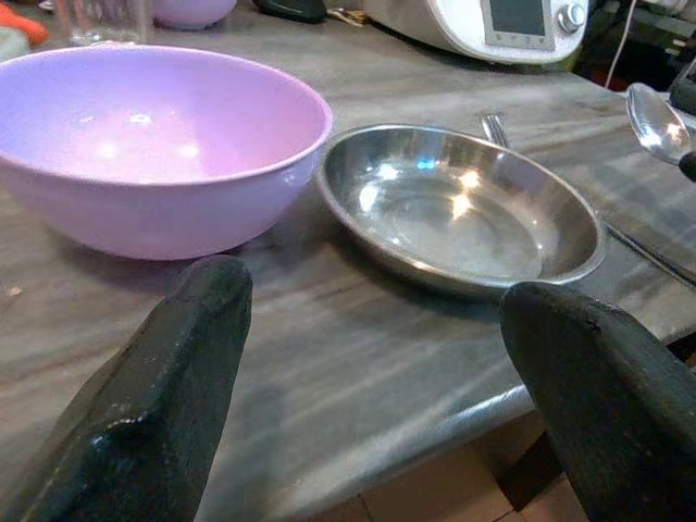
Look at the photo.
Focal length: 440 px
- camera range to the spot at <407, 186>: 27.0 cm
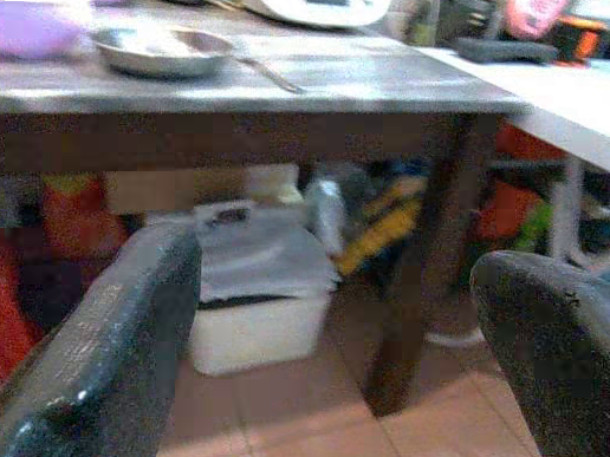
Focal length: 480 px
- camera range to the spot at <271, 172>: 116.9 cm
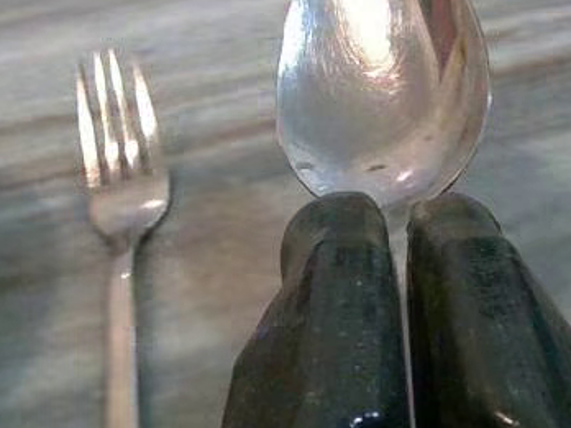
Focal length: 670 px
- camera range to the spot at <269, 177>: 18.4 cm
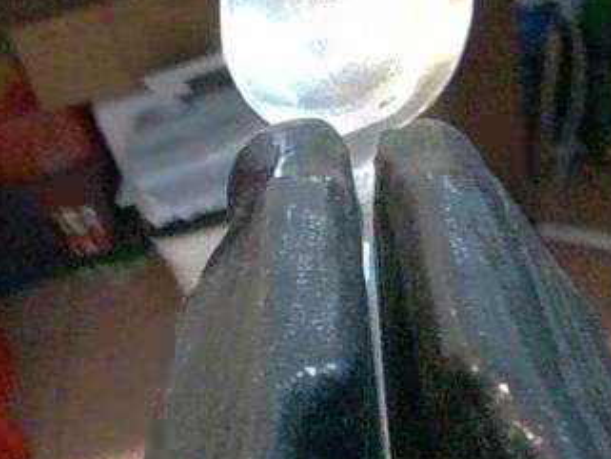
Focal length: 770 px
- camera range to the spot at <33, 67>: 102.9 cm
